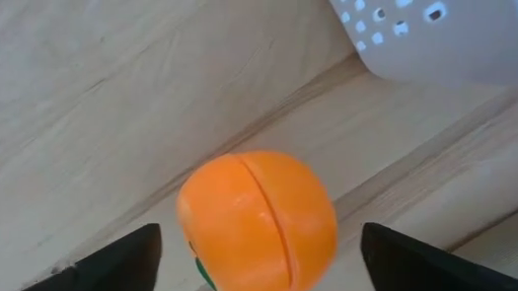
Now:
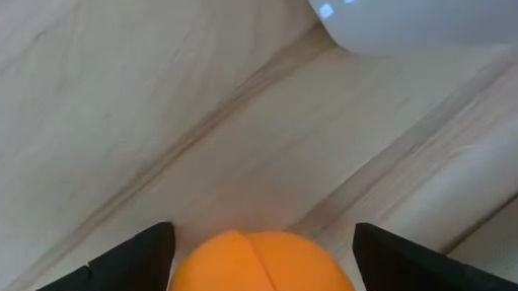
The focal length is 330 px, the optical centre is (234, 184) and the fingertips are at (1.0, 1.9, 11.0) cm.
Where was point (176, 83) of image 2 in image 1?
[240, 90]
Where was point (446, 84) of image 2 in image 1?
[458, 110]
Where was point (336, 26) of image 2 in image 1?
[367, 58]
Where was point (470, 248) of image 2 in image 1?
[475, 247]
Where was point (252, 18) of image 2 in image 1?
[305, 46]
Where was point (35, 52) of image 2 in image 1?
[140, 61]
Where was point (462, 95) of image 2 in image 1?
[472, 120]
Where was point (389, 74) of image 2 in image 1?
[409, 97]
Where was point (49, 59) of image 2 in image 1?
[149, 67]
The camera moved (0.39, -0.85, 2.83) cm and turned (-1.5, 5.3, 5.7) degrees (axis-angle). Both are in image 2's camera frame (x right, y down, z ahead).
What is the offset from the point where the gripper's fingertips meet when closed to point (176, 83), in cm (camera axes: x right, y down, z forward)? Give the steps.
Same point in image 1: (240, 90)
Lens distortion: small
With the camera's turn undone = (240, 90) rotated by (1.5, -5.3, -5.7) degrees = (199, 82)
Parallax in x = 199 - 176 = 23 px
Pixels from centre = 199 - 234 = -35 px
Depth = (focal length * move right - pixels from centre * move ahead) / parallax = (330 * 0.39 - (-35) * 2.83) / 23 = (128.7 - (-99.05)) / 23 = 227.75 / 23 = 9.9 cm
Right of the camera = (x - centre x) * depth / focal length = (176 - 234) * 9.9 / 330 = -1.7 cm
Down from the camera = (y - centre y) * depth / focal length = (83 - 184) * 9.9 / 330 = -3.0 cm
Offset = (right, down, depth) - fingertips = (-1.7, -3.0, 9.9) - (1.0, 1.9, 11.0) = (-2.7, -4.9, -1.1) cm
If I closed now, would that point be between the fingertips? no
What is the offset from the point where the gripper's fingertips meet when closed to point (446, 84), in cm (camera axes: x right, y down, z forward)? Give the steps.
Same point in image 1: (458, 110)
Lens distortion: small
With the camera's turn undone = (458, 110) rotated by (1.5, -5.3, -5.7) degrees = (409, 86)
Parallax in x = 409 - 446 = -37 px
Pixels from centre = 409 - 234 = 175 px
Depth = (focal length * move right - pixels from centre * move ahead) / parallax = (330 * 0.39 - 175 * 2.83) / (-37) = (128.7 - 495.25) / (-37) = -366.55 / (-37) = 9.9 cm
Right of the camera = (x - centre x) * depth / focal length = (446 - 234) * 9.9 / 330 = 6.4 cm
Down from the camera = (y - centre y) * depth / focal length = (84 - 184) * 9.9 / 330 = -3.0 cm
Offset = (right, down, depth) - fingertips = (6.4, -3.0, 9.9) - (1.0, 1.9, 11.0) = (5.4, -4.9, -1.1) cm
If I closed now, would that point be between the fingertips? no
